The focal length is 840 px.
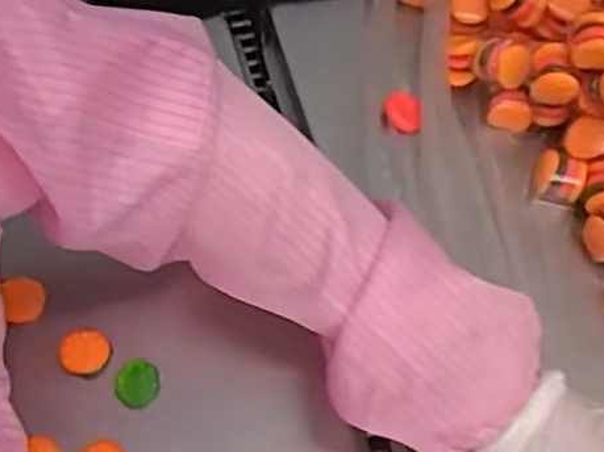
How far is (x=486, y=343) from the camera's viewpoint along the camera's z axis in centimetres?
39.4

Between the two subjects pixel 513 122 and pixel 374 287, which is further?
pixel 513 122

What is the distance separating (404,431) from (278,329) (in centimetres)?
14.0

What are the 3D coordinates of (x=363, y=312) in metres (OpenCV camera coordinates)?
(0.029, 0.041, 0.399)

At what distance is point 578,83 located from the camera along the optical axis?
0.540m

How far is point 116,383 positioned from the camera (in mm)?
494

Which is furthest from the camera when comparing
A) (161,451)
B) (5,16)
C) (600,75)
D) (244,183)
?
(600,75)

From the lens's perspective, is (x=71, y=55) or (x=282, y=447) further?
(x=282, y=447)

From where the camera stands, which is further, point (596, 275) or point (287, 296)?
point (596, 275)

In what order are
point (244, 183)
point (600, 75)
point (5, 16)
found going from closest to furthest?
point (5, 16) → point (244, 183) → point (600, 75)

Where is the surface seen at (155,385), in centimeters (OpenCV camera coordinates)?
(-8.6, 9.4, 49.4)

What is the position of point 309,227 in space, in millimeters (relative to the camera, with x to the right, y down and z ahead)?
(4, 1, 395)

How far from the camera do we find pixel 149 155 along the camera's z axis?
36.5cm

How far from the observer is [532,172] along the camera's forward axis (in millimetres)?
569

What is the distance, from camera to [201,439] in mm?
492

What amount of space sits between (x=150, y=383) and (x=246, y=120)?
18.2 cm

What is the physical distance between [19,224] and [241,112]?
0.632 ft

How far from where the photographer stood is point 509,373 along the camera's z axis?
393 mm

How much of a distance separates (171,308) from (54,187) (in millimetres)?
202

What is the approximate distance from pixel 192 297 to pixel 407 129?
188 mm

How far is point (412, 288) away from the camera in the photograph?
1.314 ft

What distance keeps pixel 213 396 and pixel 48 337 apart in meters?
0.106

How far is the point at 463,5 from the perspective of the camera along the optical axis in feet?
1.988
